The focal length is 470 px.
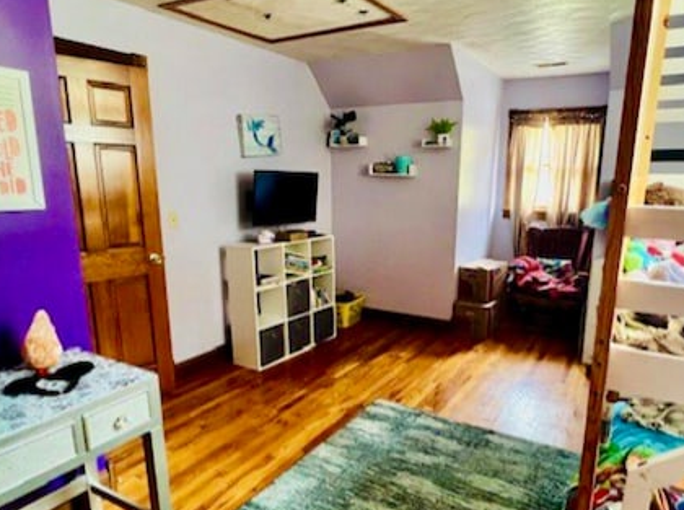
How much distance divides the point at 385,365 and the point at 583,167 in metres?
3.11

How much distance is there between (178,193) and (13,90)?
159 cm

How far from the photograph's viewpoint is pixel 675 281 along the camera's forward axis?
110 cm

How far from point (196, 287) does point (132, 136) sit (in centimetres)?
113

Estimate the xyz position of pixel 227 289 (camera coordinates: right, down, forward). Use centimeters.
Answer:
(-87, 28, 371)

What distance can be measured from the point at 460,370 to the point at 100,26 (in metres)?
3.17

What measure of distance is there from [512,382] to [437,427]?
91 cm

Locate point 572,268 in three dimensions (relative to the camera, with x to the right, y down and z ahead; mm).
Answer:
(2374, 138, 4597)

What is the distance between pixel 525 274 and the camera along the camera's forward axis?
4.49 m

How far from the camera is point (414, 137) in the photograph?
4302 millimetres

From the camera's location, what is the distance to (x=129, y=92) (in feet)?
9.38

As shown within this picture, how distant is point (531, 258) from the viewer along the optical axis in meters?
4.92

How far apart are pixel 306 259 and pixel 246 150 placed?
3.18 feet

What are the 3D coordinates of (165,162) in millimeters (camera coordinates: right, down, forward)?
(-1146, -600, 3251)

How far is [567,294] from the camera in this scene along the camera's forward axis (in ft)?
13.4

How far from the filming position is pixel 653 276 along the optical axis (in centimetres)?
112

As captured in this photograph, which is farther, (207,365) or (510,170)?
(510,170)

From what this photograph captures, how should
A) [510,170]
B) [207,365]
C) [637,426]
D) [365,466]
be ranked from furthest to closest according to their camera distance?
[510,170] → [207,365] → [365,466] → [637,426]

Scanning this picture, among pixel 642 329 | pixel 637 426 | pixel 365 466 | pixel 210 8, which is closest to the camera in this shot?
pixel 642 329

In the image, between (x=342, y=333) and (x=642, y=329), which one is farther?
(x=342, y=333)

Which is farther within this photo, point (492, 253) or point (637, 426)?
point (492, 253)

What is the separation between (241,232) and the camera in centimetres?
385

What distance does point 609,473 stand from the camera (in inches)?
61.8
